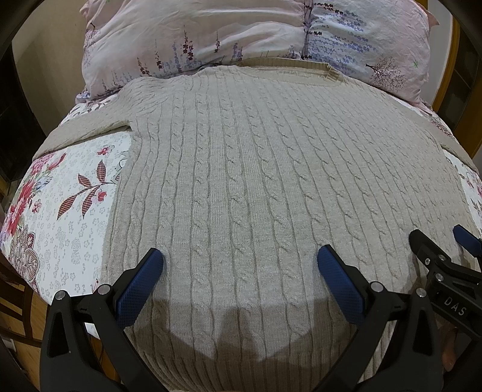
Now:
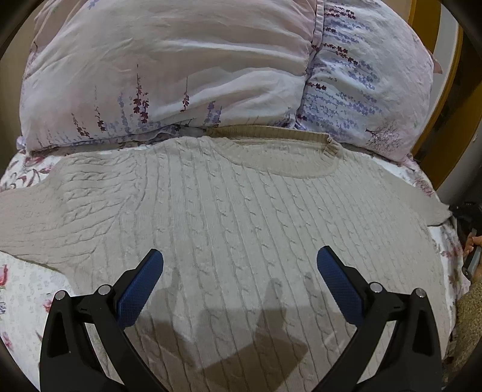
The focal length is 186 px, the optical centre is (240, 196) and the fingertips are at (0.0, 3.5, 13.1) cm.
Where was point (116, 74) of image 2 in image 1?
[170, 32]
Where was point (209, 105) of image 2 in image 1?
[234, 46]
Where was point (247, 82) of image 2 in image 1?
[257, 30]
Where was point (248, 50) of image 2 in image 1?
[255, 11]
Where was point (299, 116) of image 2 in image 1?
[306, 56]
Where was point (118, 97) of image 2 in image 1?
[172, 44]
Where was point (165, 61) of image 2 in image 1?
[201, 22]
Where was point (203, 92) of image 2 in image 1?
[229, 38]
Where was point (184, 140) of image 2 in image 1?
[218, 67]
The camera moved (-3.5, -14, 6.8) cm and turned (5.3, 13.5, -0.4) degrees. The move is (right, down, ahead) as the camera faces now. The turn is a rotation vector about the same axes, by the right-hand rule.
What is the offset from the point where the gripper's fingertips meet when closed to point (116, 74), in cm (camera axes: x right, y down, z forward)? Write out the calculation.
Match in image 1: (170, 32)
Lens distortion: too large to triangulate
Depth ≈ 14.1 cm
Right of the camera ≈ -13.9 cm
Down from the camera ≈ -13.6 cm
Offset = (right, down, depth) − fingertips = (-13.9, -13.6, 14.1) − (0.0, 3.5, 13.1) = (-13.9, -17.1, 1.0) cm
Would closing now pinch that exact spot? no
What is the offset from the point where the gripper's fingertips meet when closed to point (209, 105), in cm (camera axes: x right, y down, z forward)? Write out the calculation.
Match in image 1: (234, 46)
Lens distortion: too large to triangulate
Depth ≈ 20.8 cm
Right of the camera ≈ -3.7 cm
Down from the camera ≈ -11.2 cm
Offset = (right, down, depth) − fingertips = (-3.7, -11.2, 20.8) − (0.0, 3.5, 13.1) = (-3.7, -14.7, 7.7) cm
Would closing now pinch that exact spot? no
